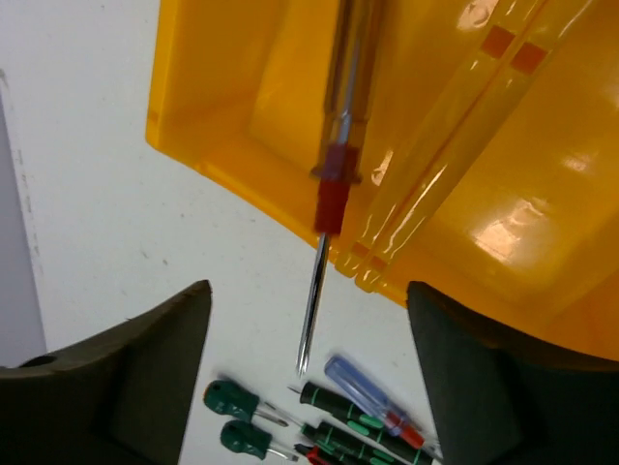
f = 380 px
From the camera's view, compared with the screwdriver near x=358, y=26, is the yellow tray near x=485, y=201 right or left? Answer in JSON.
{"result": "right"}

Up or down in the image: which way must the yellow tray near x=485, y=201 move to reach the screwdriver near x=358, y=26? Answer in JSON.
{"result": "up"}

